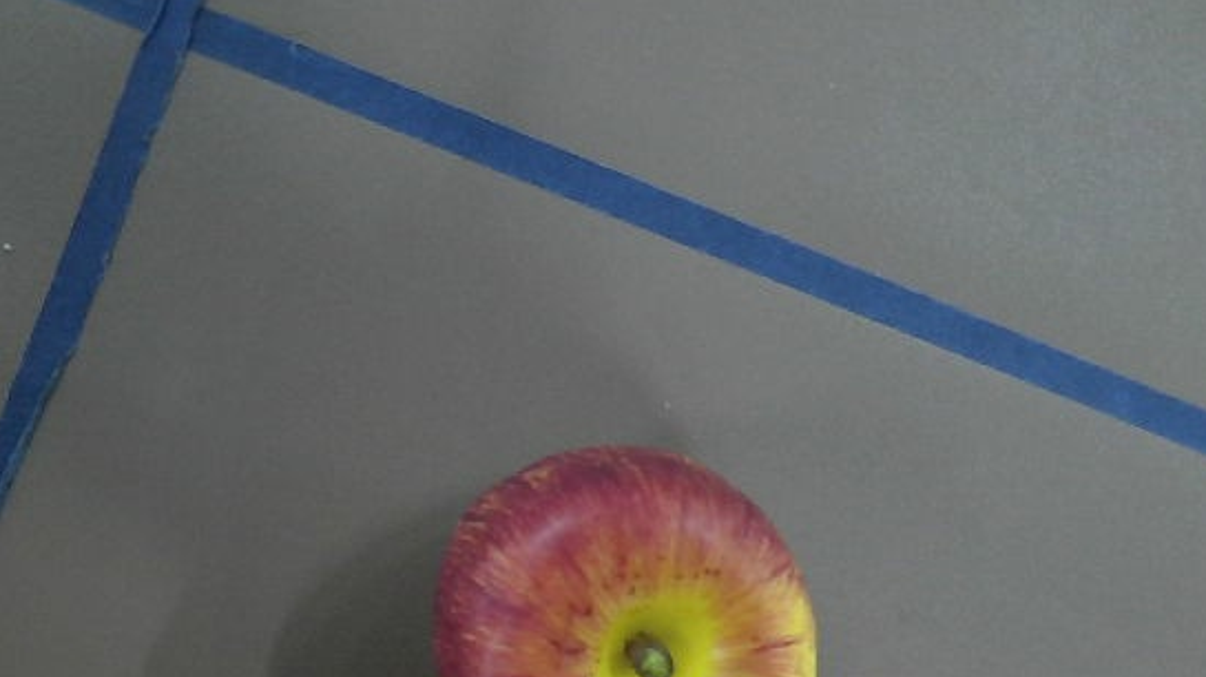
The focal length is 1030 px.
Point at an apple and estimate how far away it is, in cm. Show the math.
Pixel: (625, 618)
Opposite edges: (438, 608), (815, 629)
Span in pixels = √((815 - 438)² + (629 - 608)²) = 378 px
True span ≈ 6.6 cm
Distance = focal length × true span / span in pixels = 1030 × 6.6 / 378 = 18.0 cm
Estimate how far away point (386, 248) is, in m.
0.22
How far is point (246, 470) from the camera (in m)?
0.22
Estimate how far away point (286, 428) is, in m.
0.22
